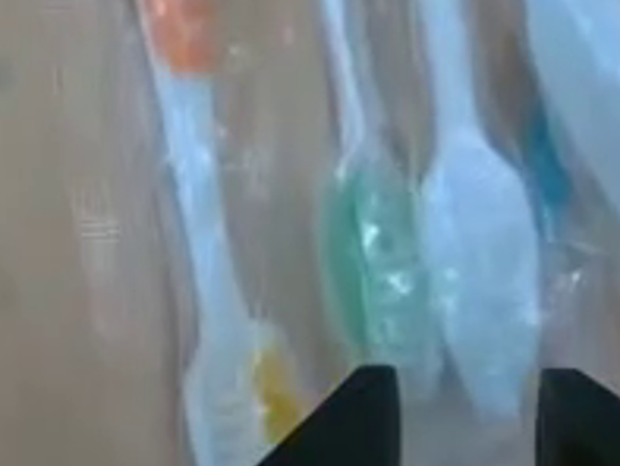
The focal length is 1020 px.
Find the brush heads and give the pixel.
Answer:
(451, 262)

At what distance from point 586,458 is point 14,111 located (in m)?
0.085

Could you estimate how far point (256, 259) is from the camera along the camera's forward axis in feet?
0.442

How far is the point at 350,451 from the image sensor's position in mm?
82

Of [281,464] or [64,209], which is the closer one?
[281,464]

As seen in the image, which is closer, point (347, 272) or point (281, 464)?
point (281, 464)

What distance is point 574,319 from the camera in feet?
0.452

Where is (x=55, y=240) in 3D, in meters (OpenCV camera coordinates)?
(-0.032, 0.001, 0.132)

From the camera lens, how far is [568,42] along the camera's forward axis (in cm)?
13.7

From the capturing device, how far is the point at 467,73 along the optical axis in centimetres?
13.9

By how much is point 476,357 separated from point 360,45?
0.148 feet

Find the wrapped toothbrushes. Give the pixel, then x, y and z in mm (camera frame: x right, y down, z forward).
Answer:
(470,420), at (22, 25, 135)

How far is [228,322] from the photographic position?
133 millimetres

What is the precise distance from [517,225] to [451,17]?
30 mm

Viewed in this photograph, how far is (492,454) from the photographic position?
0.135 metres

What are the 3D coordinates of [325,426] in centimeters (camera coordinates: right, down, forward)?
(0.2, 1.7, 8.8)

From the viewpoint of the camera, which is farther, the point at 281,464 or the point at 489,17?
the point at 489,17

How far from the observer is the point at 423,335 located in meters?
0.134

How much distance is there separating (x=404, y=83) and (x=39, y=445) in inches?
2.62
